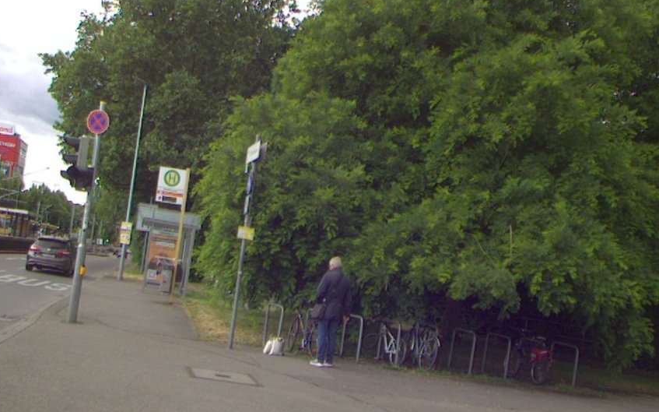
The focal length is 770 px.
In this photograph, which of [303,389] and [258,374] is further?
[258,374]

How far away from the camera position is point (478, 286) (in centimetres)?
1304

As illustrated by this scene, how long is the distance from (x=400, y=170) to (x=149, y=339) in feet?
22.4

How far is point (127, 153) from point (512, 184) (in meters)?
32.8

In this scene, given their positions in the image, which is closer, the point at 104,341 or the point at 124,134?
the point at 104,341

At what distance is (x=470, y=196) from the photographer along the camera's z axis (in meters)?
15.5

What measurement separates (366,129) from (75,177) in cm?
690

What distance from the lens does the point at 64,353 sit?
10.00 metres

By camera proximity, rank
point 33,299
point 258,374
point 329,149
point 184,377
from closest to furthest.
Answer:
1. point 184,377
2. point 258,374
3. point 329,149
4. point 33,299

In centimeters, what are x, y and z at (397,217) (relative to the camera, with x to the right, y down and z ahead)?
(131, 23, 1505)

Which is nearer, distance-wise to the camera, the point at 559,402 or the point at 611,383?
the point at 559,402

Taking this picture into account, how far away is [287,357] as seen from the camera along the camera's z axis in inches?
518

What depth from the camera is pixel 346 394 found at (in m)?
10.0

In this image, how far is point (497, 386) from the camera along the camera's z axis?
13725mm

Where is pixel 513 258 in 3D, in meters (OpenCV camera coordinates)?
(3.18, 0.91, 13.63)

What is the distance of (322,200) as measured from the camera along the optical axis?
14852mm

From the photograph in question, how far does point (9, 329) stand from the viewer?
11973mm

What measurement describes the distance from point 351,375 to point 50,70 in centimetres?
4395

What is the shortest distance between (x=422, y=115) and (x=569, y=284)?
18.2 ft

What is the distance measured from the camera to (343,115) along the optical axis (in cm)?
1664

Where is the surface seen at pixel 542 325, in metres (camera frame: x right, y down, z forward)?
(7.42, 4.04, 27.15)

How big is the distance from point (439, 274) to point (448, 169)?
3.01 meters

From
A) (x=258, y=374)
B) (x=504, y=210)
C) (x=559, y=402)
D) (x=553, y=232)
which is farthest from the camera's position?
(x=504, y=210)
